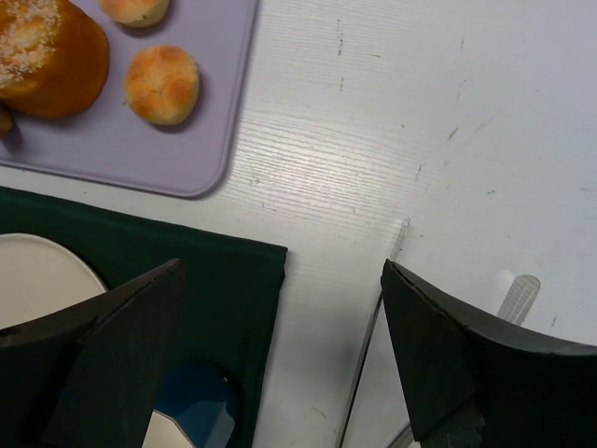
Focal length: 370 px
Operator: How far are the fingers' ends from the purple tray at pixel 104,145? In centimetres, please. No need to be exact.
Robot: 28 centimetres
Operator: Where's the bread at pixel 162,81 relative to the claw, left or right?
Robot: left
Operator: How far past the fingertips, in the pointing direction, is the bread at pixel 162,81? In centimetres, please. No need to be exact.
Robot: 20 centimetres
